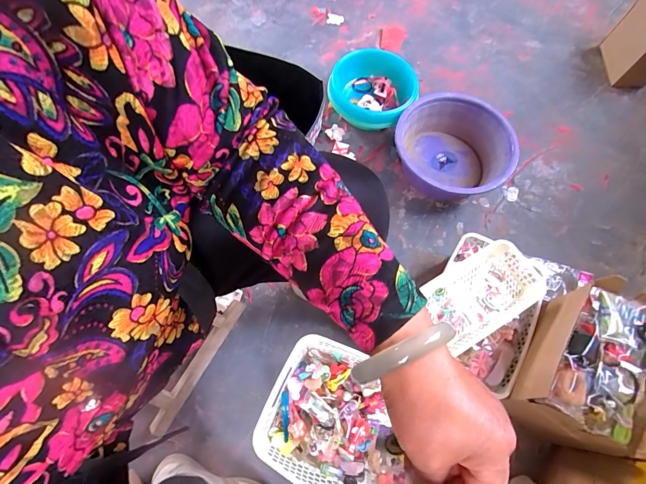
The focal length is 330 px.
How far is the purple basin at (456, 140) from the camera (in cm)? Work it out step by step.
Opposite edges: (395, 146), (518, 146)
Real size ≈ 30.7 cm
Size in the image = 518 − 395 = 123 px
Depth = focal length × real size / size in the image = 330 × 30.7 / 123 = 82.4 cm
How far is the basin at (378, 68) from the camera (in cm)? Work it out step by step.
Opposite edges: (326, 89), (419, 89)
Real size ≈ 25.1 cm
Size in the image = 419 − 326 = 93 px
Depth = focal length × real size / size in the image = 330 × 25.1 / 93 = 89.1 cm
